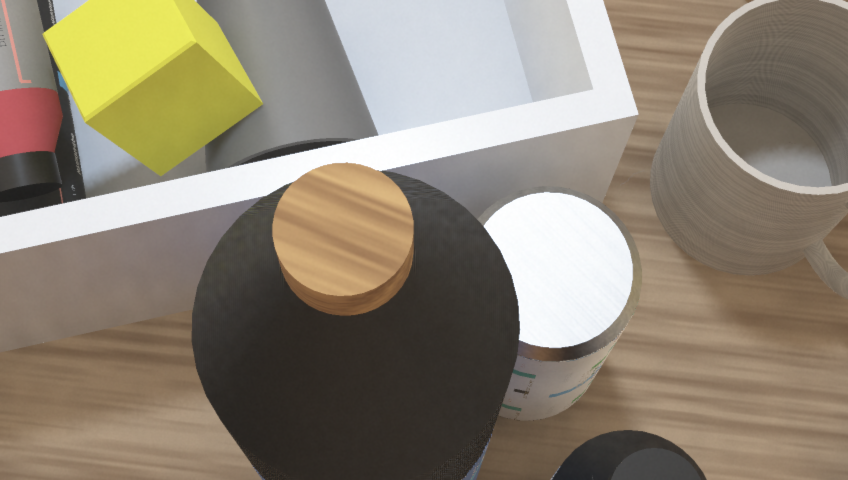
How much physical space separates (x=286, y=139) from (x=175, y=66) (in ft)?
0.192

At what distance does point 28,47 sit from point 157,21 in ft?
0.207

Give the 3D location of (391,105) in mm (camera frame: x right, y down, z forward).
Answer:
(-15, -63, 630)

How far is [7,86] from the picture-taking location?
20.62 inches

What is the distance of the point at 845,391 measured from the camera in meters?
0.593

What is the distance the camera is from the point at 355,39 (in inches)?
25.21

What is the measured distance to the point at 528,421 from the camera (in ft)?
1.927

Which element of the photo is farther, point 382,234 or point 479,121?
point 479,121

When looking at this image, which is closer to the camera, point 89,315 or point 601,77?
point 601,77

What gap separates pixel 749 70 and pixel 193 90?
0.246m

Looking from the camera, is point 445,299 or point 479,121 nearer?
point 445,299

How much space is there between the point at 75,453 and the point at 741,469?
11.32 inches

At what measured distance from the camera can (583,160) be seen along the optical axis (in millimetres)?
537

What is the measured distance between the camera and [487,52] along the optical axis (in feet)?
2.096

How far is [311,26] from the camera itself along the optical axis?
0.571 meters

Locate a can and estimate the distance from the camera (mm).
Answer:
(563, 292), 479 mm

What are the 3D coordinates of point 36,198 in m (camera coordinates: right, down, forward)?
(-0.161, -0.017, 0.559)

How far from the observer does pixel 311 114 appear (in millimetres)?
547
